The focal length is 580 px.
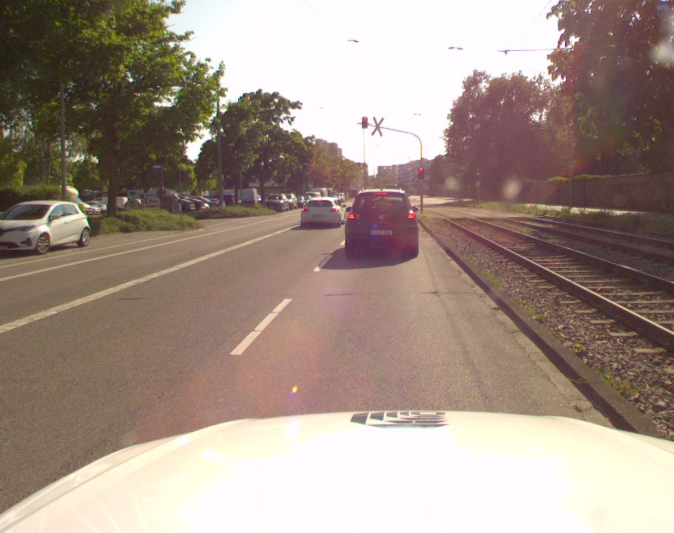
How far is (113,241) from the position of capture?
2248 cm

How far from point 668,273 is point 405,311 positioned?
239 inches

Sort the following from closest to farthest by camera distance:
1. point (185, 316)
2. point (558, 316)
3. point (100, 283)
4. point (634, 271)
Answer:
point (558, 316) → point (185, 316) → point (634, 271) → point (100, 283)

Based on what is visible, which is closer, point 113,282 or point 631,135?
point 113,282

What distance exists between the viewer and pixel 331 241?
1867 cm

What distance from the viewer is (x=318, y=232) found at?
22670 mm

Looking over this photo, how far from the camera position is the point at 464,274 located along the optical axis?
1084 cm

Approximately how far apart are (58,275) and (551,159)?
237 feet

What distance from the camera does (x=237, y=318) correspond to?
7.32m

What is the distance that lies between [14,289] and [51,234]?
8.72m

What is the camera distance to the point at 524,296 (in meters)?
8.33

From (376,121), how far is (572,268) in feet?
87.8

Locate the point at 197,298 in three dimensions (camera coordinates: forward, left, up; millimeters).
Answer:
(8759, 1969, -419)

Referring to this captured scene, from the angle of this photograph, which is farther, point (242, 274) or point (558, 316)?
point (242, 274)

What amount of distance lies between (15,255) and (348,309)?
13800 mm

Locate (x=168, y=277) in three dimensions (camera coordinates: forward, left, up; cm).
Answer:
(1103, 301, -14)

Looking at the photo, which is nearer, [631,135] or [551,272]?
[551,272]

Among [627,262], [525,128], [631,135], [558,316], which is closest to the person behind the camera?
[558,316]

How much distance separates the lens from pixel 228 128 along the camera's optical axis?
4651 centimetres

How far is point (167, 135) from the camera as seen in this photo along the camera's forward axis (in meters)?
29.1

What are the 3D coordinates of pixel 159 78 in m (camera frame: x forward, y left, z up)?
(27.02, 8.14, 8.69)

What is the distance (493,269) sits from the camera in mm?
10908

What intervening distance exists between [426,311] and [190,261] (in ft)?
24.2
